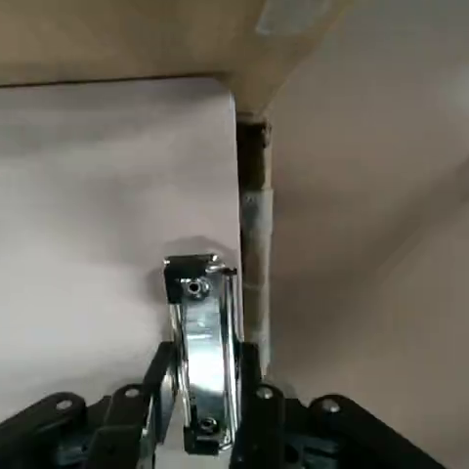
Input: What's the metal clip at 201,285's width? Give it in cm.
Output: 2.2 cm
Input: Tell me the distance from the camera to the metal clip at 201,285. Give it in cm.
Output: 14.5 cm
